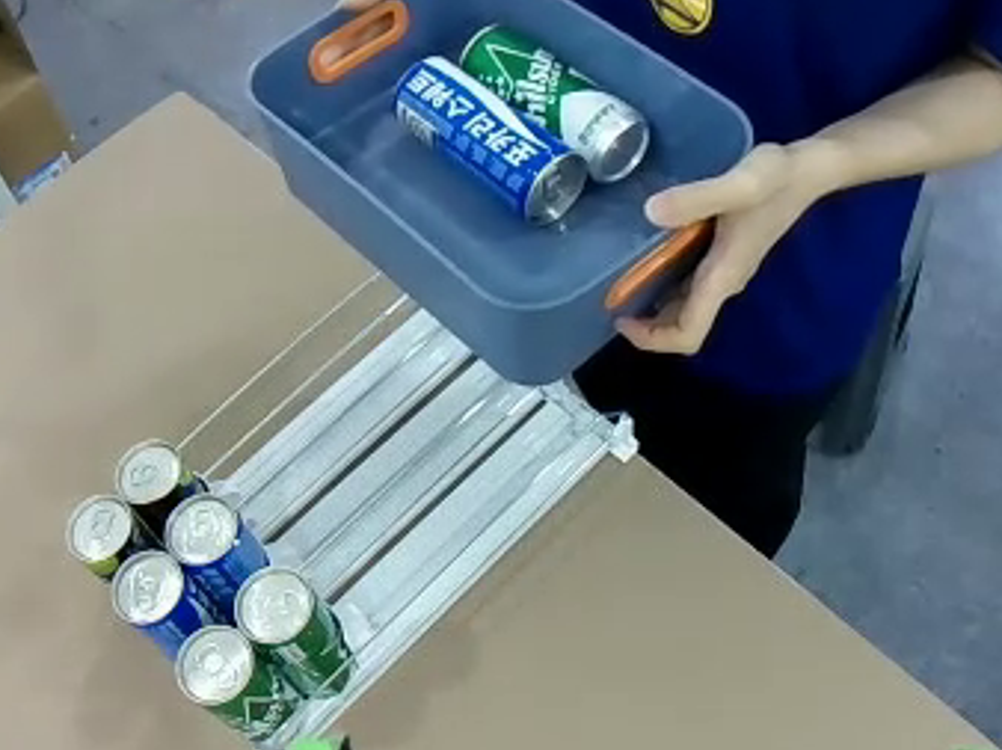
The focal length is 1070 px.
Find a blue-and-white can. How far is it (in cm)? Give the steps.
Location: (484, 137)
Endpoints: (464, 171), (512, 107)
Apparent size = sqrt((512 - 464)**2 + (171 - 107)**2) = 80 px
Physical size ~ 4.9 cm
Distance from the camera = focal length * physical size / apparent size = 1070 * 4.9 / 80 = 65.5 cm
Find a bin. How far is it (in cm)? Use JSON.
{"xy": [496, 303], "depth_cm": 52.9}
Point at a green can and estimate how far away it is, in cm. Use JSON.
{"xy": [555, 90], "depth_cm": 64.0}
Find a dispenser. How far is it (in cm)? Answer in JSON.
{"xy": [425, 434], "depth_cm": 85.7}
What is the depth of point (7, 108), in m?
1.823
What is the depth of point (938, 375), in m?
1.942
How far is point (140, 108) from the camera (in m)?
2.244
